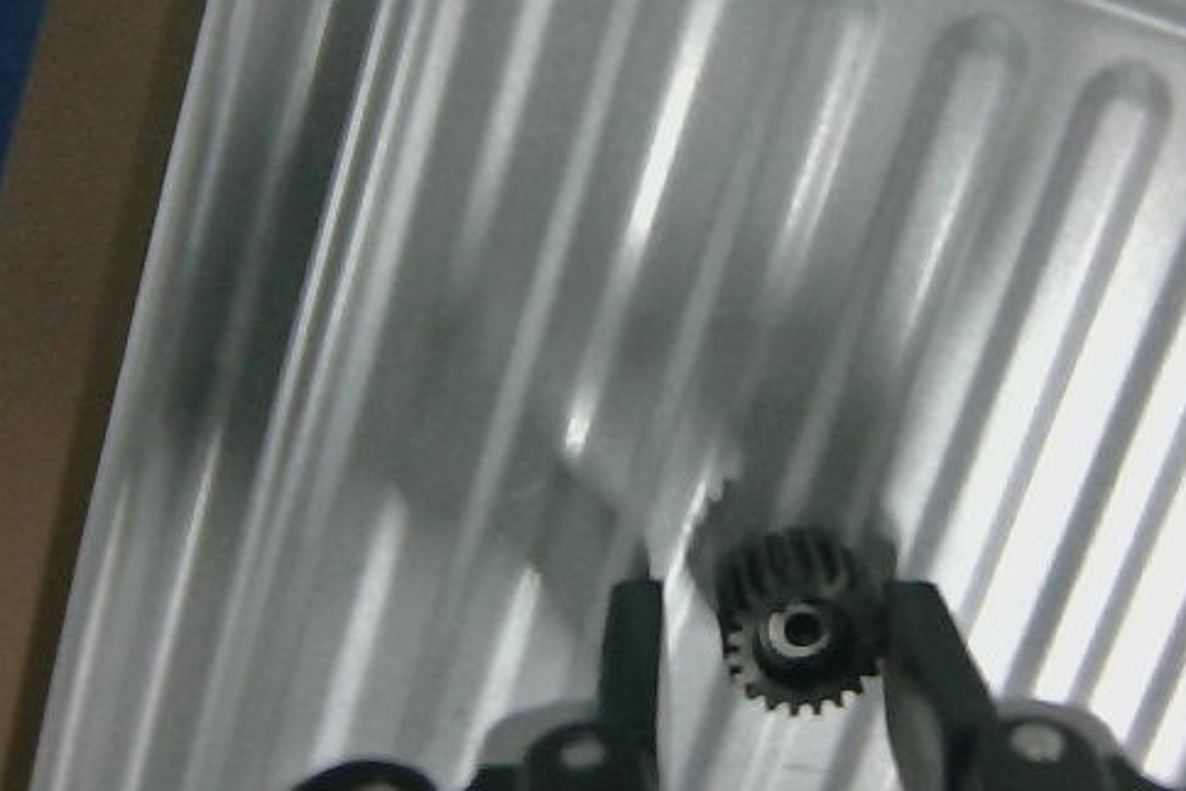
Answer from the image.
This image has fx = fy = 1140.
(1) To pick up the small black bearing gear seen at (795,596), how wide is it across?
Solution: 2.0cm
